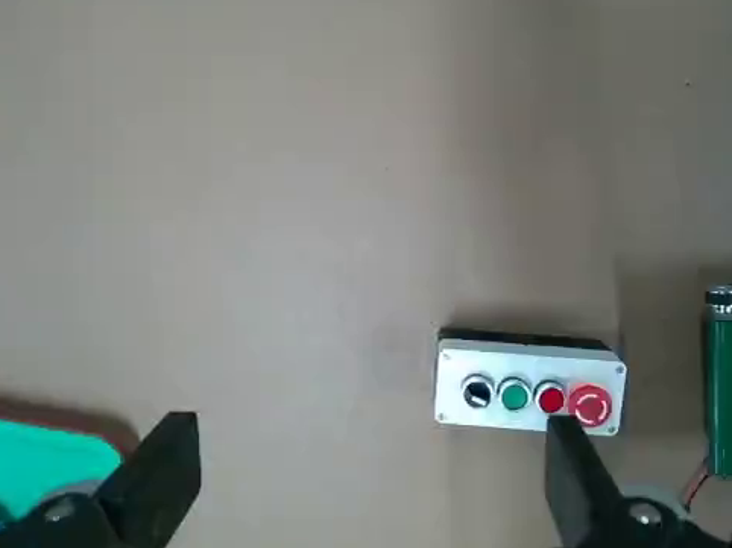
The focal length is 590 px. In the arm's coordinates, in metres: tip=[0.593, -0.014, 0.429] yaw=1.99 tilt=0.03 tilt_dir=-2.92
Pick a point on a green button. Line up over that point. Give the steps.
Green button: at (515, 395)
Where the gripper would land: (404, 241)
Offset right in the image ≈ 0.100 m
Offset up in the image ≈ -0.130 m
Image right, in the arm's axes = (cos(yaw), sin(yaw)) = (cos(1.99), sin(1.99)) = (-0.407, 0.913)
Image up, in the arm's axes = (-sin(yaw), cos(yaw)) = (-0.913, -0.407)
Move = offset right × image right + offset up × image up = 0.100 × (-0.407, 0.913) + (-0.130) × (-0.913, -0.407) = (0.078, 0.144) m
Goal = tip + move = (0.593, -0.014) + (0.078, 0.144) = (0.671, 0.130) m
Distance to move = √(0.078² + 0.144²) = 0.164 m
Lined up before moving (within 0.02 m)? 0.164 ≥ 0.02, so no
